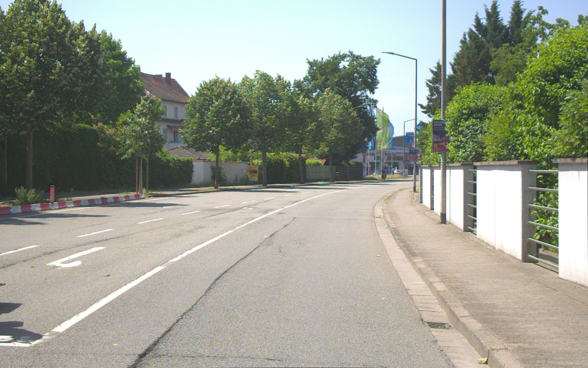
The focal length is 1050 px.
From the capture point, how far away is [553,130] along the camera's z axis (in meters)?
16.1

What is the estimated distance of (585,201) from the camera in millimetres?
13075

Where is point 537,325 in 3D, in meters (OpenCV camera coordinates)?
(2.37, 1.39, 10.12)

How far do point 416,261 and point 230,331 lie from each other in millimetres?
8458

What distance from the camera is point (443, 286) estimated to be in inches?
528

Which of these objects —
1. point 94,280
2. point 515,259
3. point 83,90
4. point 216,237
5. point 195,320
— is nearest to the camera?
point 195,320

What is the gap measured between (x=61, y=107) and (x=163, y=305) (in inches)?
1340

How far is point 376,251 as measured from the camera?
20.0 metres

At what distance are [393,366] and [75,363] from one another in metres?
2.54

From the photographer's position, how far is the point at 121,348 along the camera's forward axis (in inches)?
353

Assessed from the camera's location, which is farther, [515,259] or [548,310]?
[515,259]

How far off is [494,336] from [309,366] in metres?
2.03

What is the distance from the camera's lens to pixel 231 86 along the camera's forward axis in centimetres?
6749

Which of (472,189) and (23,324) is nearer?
(23,324)

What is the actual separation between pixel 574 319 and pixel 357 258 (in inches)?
319

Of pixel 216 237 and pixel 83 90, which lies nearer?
pixel 216 237

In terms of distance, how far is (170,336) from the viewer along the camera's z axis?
9.69 metres

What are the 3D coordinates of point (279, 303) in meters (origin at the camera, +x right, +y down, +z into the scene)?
(-0.14, 1.41, 12.05)

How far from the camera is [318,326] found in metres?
10.6

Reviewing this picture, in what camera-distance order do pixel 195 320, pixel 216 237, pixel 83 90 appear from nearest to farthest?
pixel 195 320 → pixel 216 237 → pixel 83 90

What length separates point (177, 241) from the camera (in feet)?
70.2

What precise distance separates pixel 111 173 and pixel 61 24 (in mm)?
18333

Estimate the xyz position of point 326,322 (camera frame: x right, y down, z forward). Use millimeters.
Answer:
(347, 1445, 10730)
